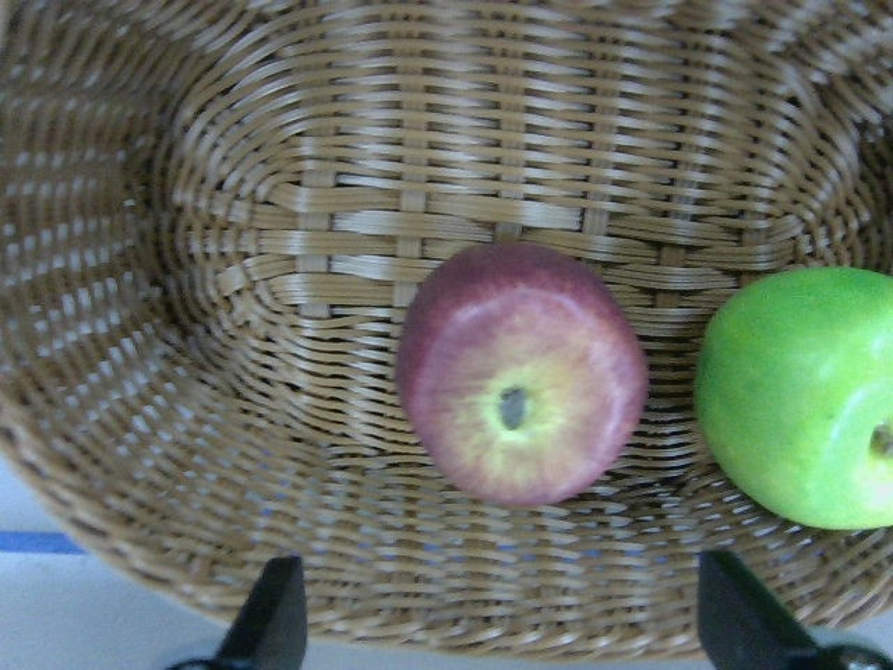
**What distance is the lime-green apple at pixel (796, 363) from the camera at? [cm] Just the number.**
18.5

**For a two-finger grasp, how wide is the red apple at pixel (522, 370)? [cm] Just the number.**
6.6

